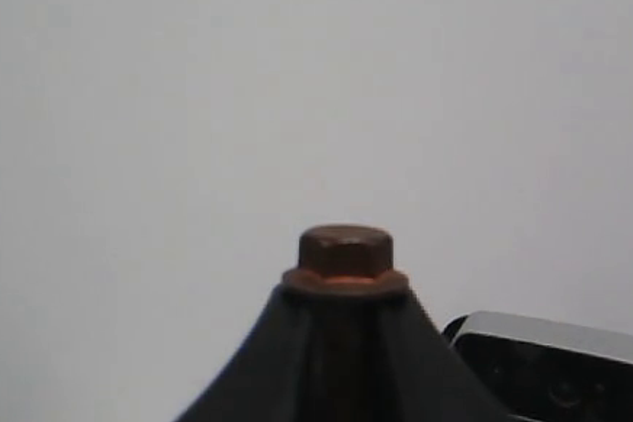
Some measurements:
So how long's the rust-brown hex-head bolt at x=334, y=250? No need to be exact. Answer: ~15 mm
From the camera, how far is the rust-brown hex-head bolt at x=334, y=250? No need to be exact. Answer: ~110 mm
